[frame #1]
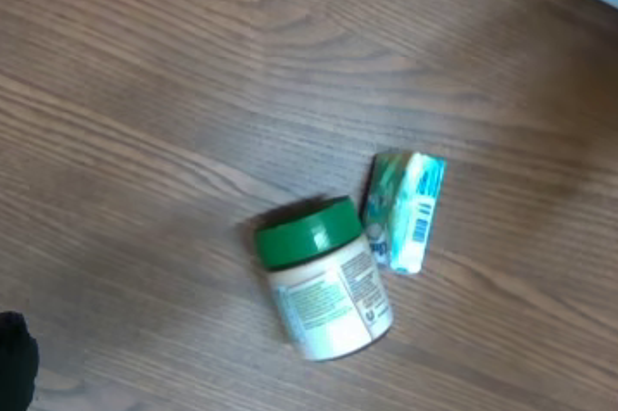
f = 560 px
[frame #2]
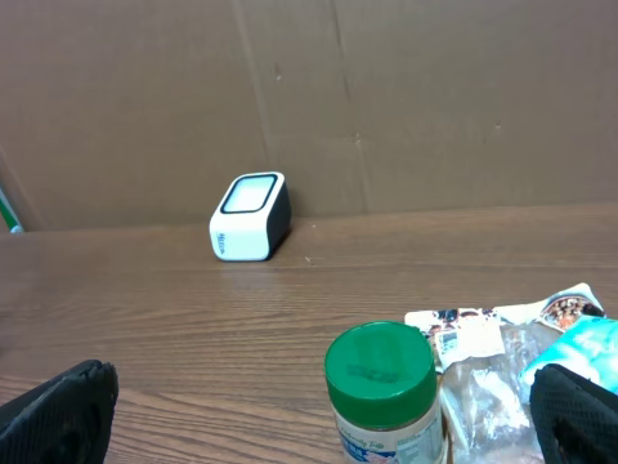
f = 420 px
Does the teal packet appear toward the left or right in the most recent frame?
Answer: right
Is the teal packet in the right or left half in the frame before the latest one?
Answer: right
